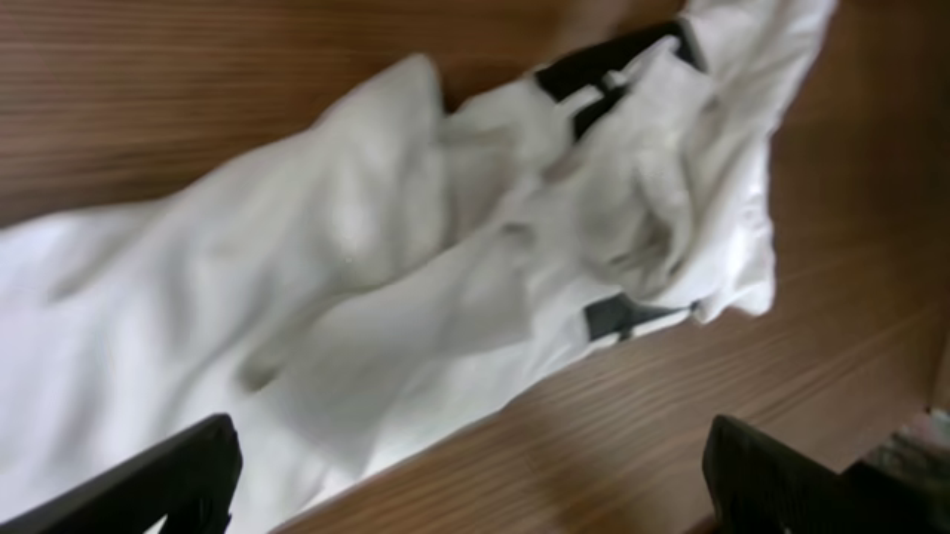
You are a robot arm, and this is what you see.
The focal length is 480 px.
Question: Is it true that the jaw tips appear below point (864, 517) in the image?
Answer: no

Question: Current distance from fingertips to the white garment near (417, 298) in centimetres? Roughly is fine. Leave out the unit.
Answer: 12

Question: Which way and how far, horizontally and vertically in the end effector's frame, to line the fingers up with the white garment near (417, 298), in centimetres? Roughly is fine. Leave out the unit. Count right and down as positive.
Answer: -3, 3

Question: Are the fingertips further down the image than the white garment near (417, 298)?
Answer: yes

